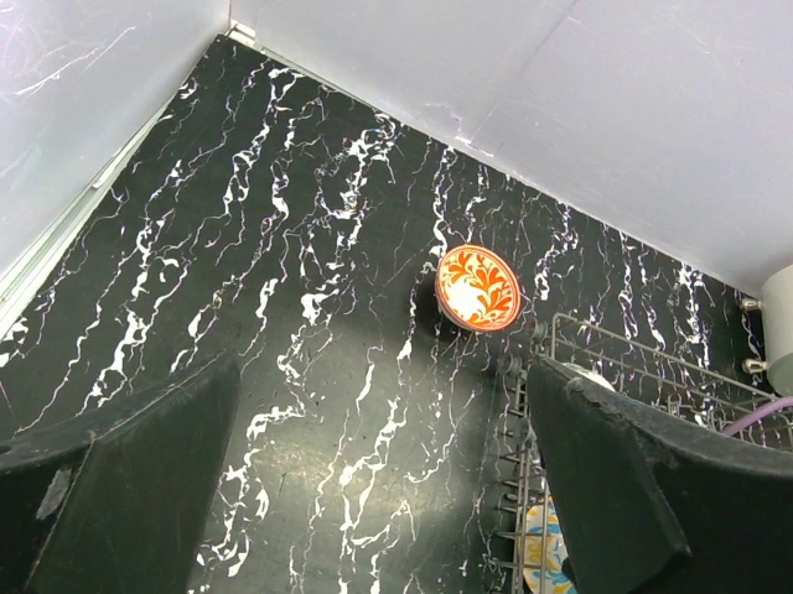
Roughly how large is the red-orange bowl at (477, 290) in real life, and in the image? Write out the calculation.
Actual span ≈ 11.3 cm
Edges: (478, 246), (478, 331)
Apparent span = 331 - 246 = 85 px
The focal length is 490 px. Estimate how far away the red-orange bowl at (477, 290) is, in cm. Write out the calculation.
Depth = focal length * actual span / apparent span = 490 * 11.3 / 85 = 65.1 cm
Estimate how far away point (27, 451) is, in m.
0.07
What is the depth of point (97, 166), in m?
0.54
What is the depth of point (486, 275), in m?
0.64
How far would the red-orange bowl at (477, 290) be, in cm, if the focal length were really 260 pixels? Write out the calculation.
Depth = focal length * actual span / apparent span = 260 * 11.3 / 85 = 34.6 cm
